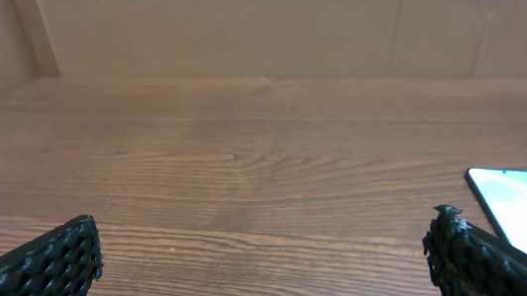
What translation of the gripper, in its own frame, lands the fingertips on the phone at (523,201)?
25.5 centimetres to the right, then 13.1 centimetres down, then 16.7 centimetres forward.
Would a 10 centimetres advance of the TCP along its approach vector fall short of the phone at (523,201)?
Yes.
